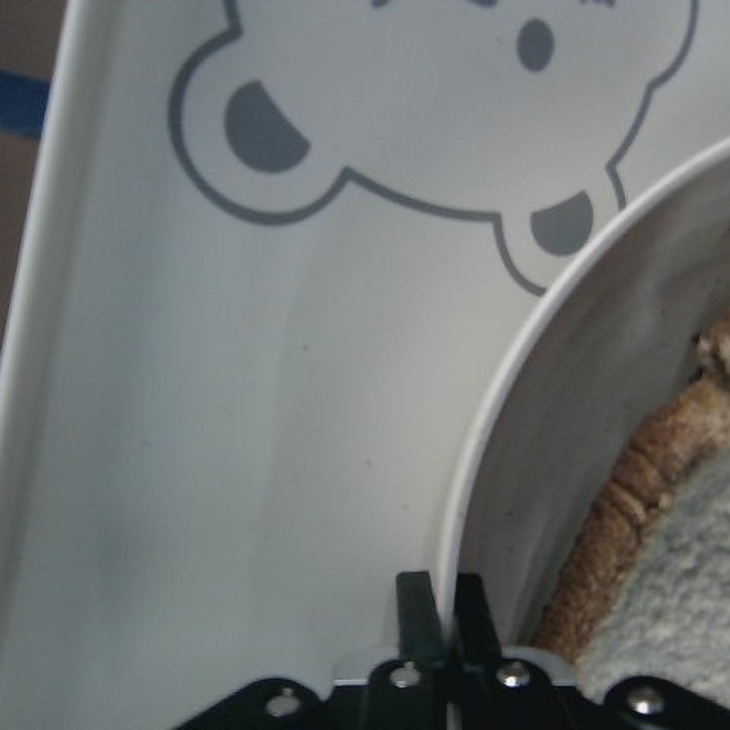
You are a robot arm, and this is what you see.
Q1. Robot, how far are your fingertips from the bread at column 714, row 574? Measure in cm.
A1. 6.5 cm

